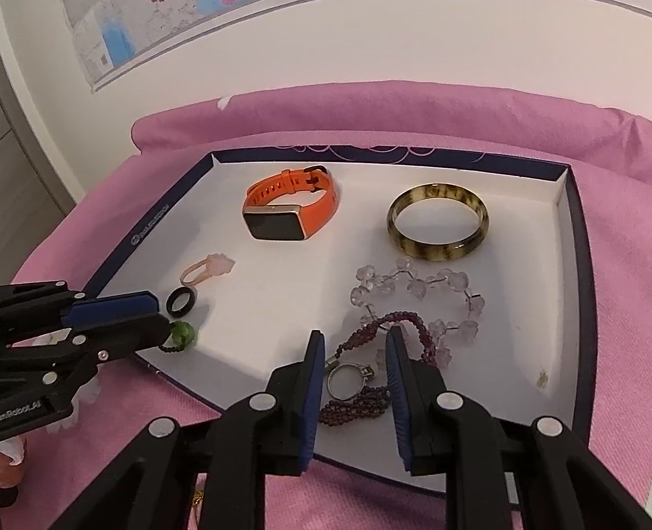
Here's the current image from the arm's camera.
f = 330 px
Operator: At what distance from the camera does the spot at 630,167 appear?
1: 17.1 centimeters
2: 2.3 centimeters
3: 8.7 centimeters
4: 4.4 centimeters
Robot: 1
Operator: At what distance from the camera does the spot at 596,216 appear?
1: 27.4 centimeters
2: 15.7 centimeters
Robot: 2
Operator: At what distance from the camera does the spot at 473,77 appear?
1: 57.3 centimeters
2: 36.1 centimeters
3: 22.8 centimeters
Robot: 3
